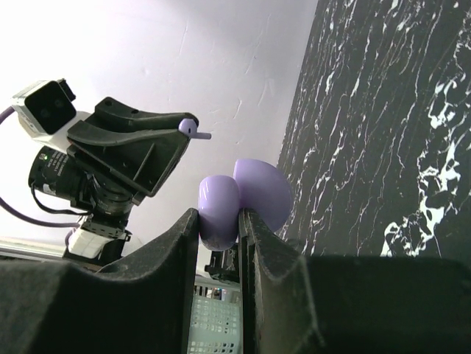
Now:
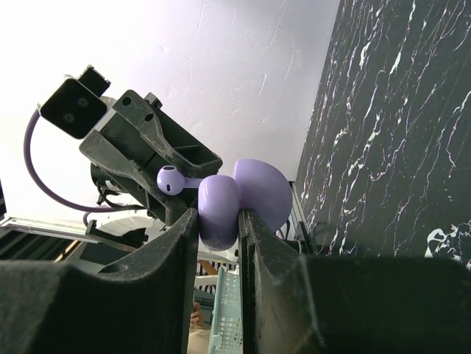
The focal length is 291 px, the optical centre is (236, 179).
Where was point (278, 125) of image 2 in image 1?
[252, 147]
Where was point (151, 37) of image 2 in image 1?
[133, 60]
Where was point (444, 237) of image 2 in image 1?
[397, 228]
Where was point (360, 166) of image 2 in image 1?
[327, 178]
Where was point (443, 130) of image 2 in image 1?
[394, 138]
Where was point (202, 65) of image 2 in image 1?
[181, 88]
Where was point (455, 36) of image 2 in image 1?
[400, 63]
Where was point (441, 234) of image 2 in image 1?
[395, 227]
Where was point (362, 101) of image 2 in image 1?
[328, 122]
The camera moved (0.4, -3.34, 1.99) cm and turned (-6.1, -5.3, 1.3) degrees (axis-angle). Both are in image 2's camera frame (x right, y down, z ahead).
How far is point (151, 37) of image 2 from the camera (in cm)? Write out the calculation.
Match in image 1: (133, 60)
Lens distortion: small
With the camera's turn undone = (133, 60) rotated by (6.1, 5.3, -1.3) degrees = (155, 28)
Shift in y = 28 − 37 = -9 px, too small to triangulate
Depth ≈ 74.3 cm
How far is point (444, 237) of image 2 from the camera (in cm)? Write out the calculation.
Match in image 1: (397, 228)
Lens distortion: small
With the camera's turn undone = (397, 228) rotated by (6.1, 5.3, -1.3) degrees = (433, 194)
Shift in y = 194 − 237 = -43 px
Pixels from centre = 194 − 179 = 15 px
Depth = (focal length × move down − pixels from centre × move ahead) / shift = (291 × (-3.34) − 15 × 1.99) / (-43) = (-971.94 − 29.85) / (-43) = -1001.79 / (-43) = 23.3 cm
